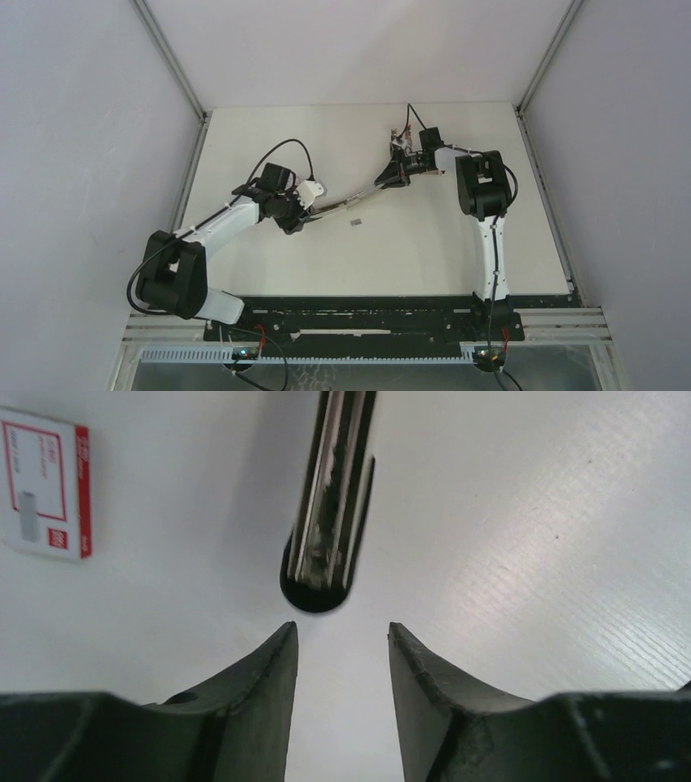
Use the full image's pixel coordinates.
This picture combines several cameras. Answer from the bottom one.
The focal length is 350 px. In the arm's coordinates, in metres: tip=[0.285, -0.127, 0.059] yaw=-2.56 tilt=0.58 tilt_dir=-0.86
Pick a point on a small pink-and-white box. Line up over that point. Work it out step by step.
Small pink-and-white box: pixel (44, 492)
Where the gripper would land: (351, 592)
Error right in the image ≈ -0.155 m
Error up in the image ≈ 0.055 m
Image right, in the arm's axes = (cos(yaw), sin(yaw)) = (cos(-2.56), sin(-2.56)) = (-0.836, -0.549)
Image up, in the arm's axes = (-sin(yaw), cos(yaw)) = (0.549, -0.836)
Move = error right · image right + error up · image up = -0.155 · (-0.836, -0.549) + 0.055 · (0.549, -0.836) = (0.160, 0.039) m
Goal = tip + move = (0.285, -0.127) + (0.160, 0.039) = (0.445, -0.088) m
Length of the move = √(0.160² + 0.039²) = 0.165 m
Lined up already (within 0.02 m)? 0.165 ≥ 0.02, so no
